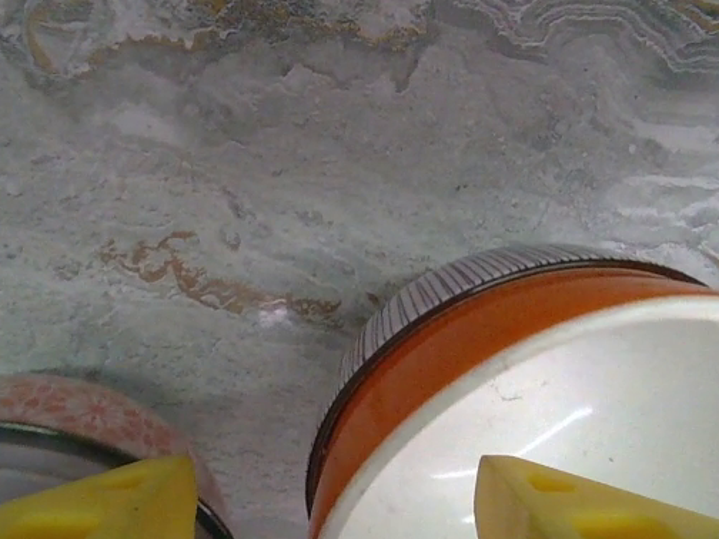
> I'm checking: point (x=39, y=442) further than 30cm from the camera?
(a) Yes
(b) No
(b)
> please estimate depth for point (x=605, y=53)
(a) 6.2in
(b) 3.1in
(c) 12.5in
(a)
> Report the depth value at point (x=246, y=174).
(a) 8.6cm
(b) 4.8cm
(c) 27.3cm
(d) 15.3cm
(d)
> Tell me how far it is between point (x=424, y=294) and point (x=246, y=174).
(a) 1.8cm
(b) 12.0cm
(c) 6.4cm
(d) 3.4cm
(c)
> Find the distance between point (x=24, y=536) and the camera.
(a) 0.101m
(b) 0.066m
(b)
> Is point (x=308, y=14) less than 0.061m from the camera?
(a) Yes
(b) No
(b)
